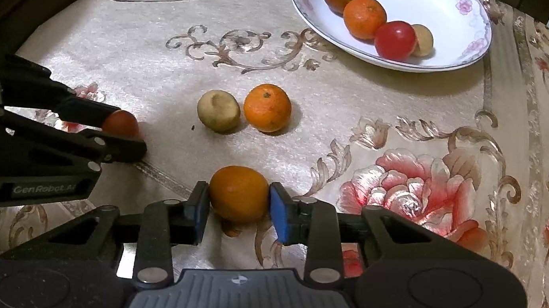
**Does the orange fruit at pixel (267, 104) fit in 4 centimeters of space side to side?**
yes

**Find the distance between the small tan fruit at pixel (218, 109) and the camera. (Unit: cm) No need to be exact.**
I'd estimate 18 centimeters.

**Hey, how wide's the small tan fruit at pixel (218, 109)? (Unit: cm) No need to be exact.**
Just about 3 centimeters.

